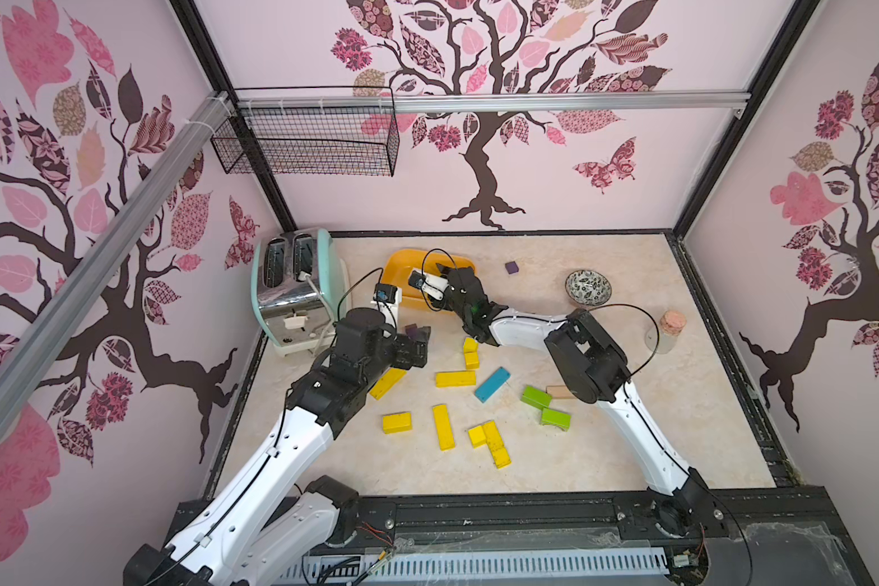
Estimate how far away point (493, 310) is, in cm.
85.4
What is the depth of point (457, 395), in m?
0.914
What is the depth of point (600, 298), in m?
1.061
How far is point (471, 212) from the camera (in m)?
1.235
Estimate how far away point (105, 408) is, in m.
0.626
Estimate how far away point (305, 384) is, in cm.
54.1
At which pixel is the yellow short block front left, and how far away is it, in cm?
(403, 422), 85.7 cm
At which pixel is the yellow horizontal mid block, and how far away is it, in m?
(442, 378), 0.932 m
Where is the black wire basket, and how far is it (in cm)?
(245, 143), 102.5 cm
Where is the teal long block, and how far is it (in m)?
(484, 393), 0.914 m
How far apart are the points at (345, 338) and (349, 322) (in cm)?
2.2
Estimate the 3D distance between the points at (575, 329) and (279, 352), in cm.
68.2
